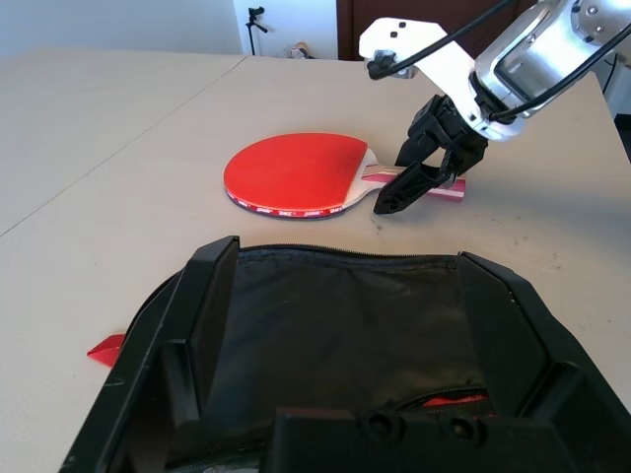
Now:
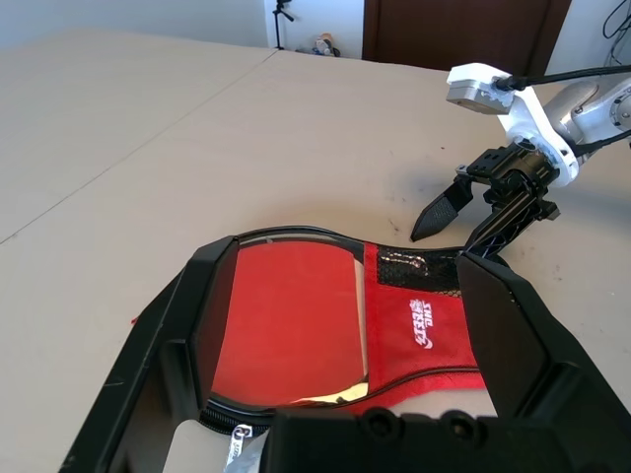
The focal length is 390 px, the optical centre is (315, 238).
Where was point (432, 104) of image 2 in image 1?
[409, 97]
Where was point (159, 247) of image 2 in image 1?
[125, 263]
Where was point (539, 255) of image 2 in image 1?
[532, 242]
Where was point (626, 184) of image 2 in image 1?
[614, 163]
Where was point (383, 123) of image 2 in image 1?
[359, 119]
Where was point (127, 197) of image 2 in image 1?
[92, 212]
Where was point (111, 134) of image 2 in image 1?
[76, 149]
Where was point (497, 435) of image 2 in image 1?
on the gripper
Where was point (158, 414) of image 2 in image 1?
on the gripper
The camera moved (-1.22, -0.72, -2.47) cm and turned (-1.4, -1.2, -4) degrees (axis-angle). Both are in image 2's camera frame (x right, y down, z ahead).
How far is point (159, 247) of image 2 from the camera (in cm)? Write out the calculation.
Match in image 1: (125, 263)
Lens distortion: small
With the camera's turn undone = (125, 263) rotated by (1.4, 1.2, 4) degrees = (134, 240)
Disparity in x = 134 - 159 = -25 px
Pixels from centre = 134 - 315 = -181 px
Depth = (focal length * move right - pixels from centre * move ahead) / disparity = (390 * (-1.22) - (-181) * (-2.47)) / (-25) = (-475.8 - 447.07) / (-25) = -922.87 / (-25) = 36.9 cm
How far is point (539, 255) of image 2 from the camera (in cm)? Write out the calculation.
Match in image 1: (532, 242)
Lens distortion: small
With the camera's turn undone = (532, 242) rotated by (1.4, 1.2, 4) degrees = (542, 248)
Disparity in y = 248 - 255 = -7 px, too small to triangulate
Depth by eye: about 35.0 cm
